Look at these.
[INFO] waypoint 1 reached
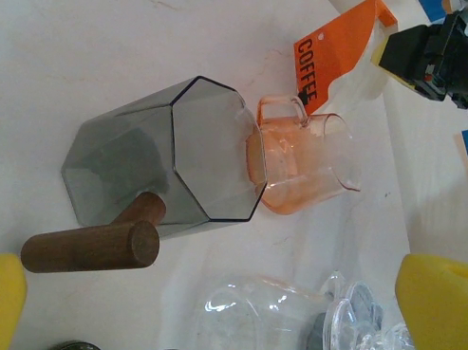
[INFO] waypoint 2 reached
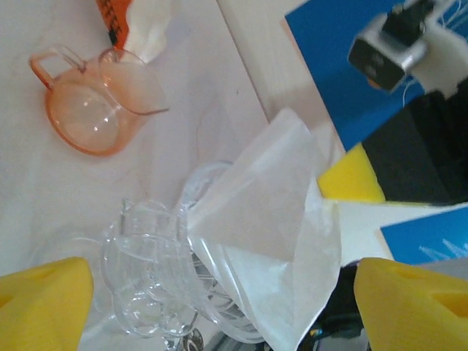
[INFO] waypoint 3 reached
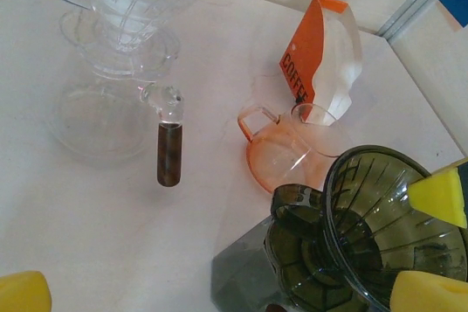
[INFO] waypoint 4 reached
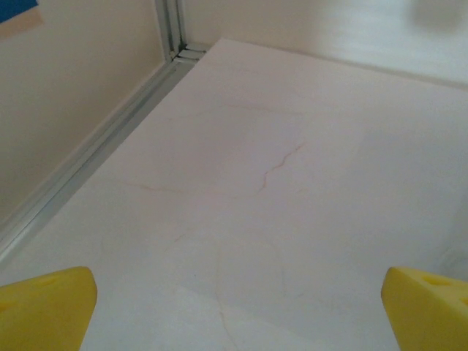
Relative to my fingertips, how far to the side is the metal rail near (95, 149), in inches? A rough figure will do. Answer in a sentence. Laterally, the metal rail near (95, 149) lies away from the gripper tips by 7 inches to the left.
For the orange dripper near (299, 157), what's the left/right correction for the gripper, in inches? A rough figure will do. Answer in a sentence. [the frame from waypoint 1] Centering the tool tip on the orange dripper near (299, 157) calls for a sideways translation of 3 inches to the right.
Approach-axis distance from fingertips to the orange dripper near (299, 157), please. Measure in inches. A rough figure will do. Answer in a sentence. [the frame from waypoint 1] For the fingertips to be even with the orange dripper near (299, 157), the arm must advance 9 inches.
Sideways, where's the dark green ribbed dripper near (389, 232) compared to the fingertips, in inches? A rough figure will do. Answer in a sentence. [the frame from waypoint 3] The lateral offset of the dark green ribbed dripper near (389, 232) from the gripper fingertips is 5 inches to the right.
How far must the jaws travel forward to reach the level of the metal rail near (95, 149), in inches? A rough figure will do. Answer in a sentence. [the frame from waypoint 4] The approach-axis offset between the TCP and the metal rail near (95, 149) is 11 inches.
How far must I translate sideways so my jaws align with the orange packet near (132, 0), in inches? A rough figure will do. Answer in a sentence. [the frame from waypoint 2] The lateral shift required before the jaws line up with the orange packet near (132, 0) is 4 inches to the left.
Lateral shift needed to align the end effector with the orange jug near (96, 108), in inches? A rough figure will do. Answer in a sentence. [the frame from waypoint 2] Measured sideways from the fingers, the position of the orange jug near (96, 108) is 6 inches to the left.
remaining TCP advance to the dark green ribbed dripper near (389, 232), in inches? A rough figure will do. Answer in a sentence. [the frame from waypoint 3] Depth-wise, along the approach, the dark green ribbed dripper near (389, 232) lies in front of the fingers by 5 inches.
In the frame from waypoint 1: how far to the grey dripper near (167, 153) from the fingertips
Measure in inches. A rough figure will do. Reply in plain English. Straight-line range from the fingertips to the grey dripper near (167, 153): 4 inches.
